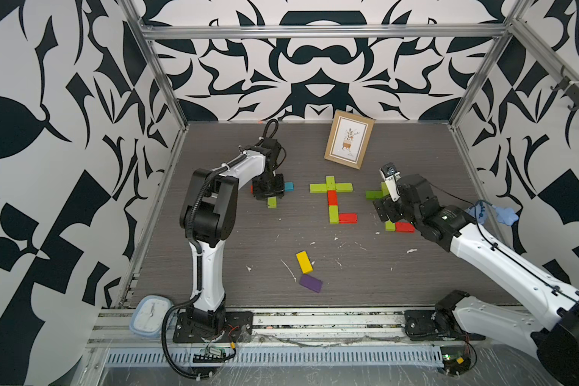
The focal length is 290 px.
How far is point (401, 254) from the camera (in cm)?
88.1
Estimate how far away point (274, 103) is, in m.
1.200
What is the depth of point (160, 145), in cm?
112.1
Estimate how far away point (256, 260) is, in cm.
86.9
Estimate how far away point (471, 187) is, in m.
1.054
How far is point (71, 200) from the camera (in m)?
0.678
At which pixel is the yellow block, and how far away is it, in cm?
(304, 260), 85.9 cm
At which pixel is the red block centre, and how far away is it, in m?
(332, 196), 1.012 m
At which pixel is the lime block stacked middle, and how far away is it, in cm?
(330, 181), 102.7 cm
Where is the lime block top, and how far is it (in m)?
(317, 188), 1.011 m
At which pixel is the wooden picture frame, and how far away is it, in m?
(350, 137), 1.055 m
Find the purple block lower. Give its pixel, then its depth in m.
(309, 281), 0.836 m
